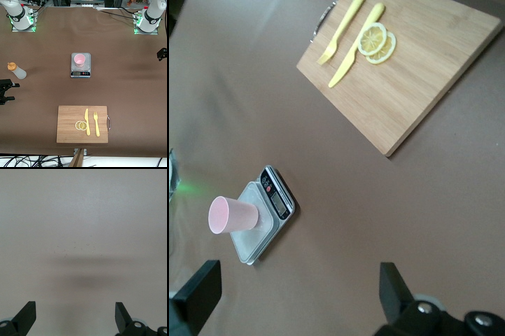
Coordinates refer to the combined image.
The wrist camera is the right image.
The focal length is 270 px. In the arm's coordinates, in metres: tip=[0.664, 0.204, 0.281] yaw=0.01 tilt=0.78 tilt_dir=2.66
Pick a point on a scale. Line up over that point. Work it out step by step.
Scale: pixel (263, 224)
Where the gripper would land: (446, 244)
Error right in the image ≈ -0.363 m
Error up in the image ≈ 0.036 m
Image right, in the arm's axes = (cos(yaw), sin(yaw)) = (cos(0.01), sin(0.01)) = (1.000, 0.010)
Image up, in the arm's axes = (-sin(yaw), cos(yaw)) = (-0.010, 1.000)
Move = error right * image right + error up * image up = -0.363 * (1.000, 0.010) + 0.036 * (-0.010, 1.000) = (-0.363, 0.032) m
Target = tip + move = (0.664, 0.204) + (-0.363, 0.032) = (0.301, 0.236) m
Length of the move = sqrt((-0.363)^2 + 0.032^2) = 0.364 m
Lined up before moving (within 0.02 m)? 0.364 >= 0.02, so no
